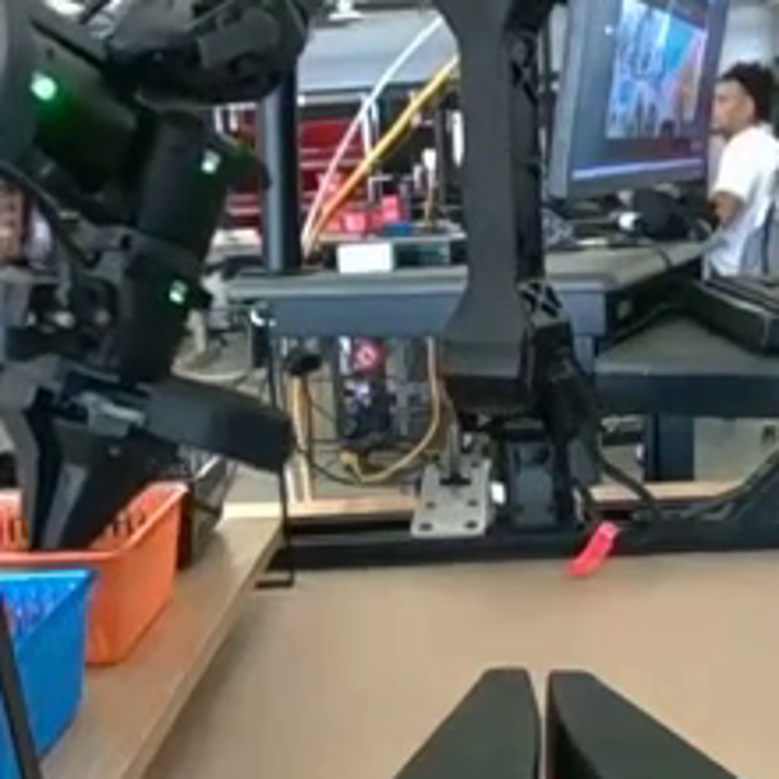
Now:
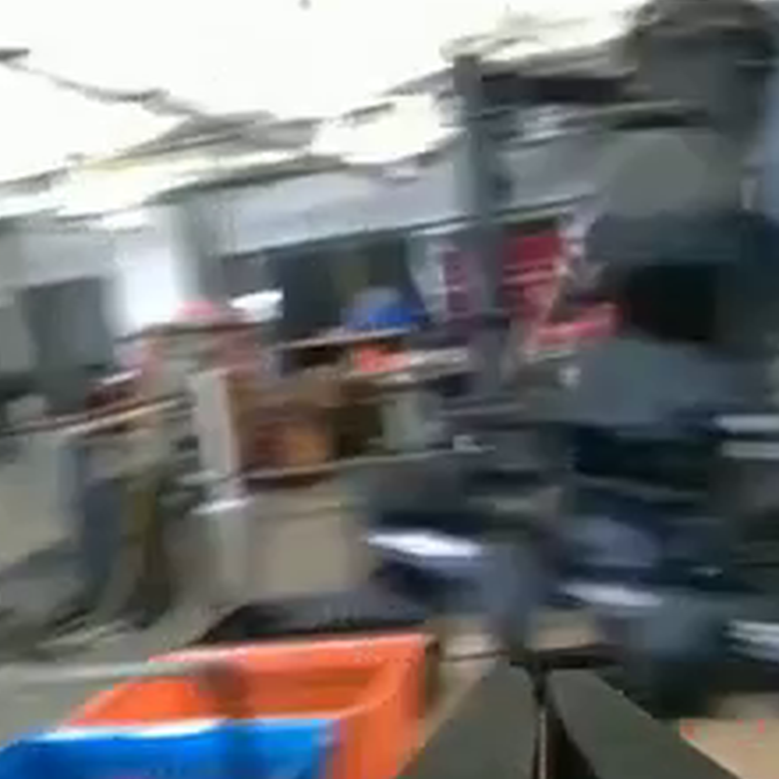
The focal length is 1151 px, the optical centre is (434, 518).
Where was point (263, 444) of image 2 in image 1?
hidden
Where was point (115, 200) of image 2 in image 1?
out of view
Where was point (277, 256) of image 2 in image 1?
hidden
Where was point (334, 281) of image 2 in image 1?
hidden
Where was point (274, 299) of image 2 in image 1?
hidden
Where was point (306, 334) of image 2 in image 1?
hidden
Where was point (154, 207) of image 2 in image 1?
out of view
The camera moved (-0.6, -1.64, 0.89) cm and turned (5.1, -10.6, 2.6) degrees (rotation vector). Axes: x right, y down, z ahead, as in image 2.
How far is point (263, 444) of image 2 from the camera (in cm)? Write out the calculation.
Match in image 1: hidden, so can't triangulate
Estimated depth ≈ 416.0 cm
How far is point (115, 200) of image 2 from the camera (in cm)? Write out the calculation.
Match in image 1: out of view, so can't triangulate
Estimated depth ≈ 413.7 cm
